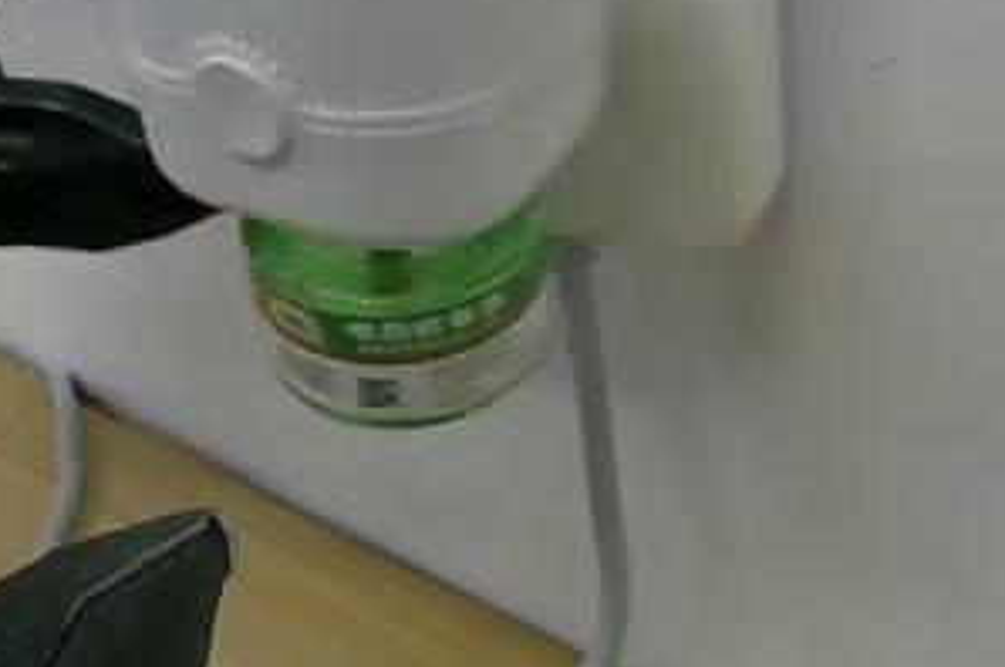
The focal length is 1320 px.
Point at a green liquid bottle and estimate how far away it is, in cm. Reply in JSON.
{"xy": [389, 338], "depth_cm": 20.2}
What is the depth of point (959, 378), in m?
0.254
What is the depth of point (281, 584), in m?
0.419
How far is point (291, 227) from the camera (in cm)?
18.5
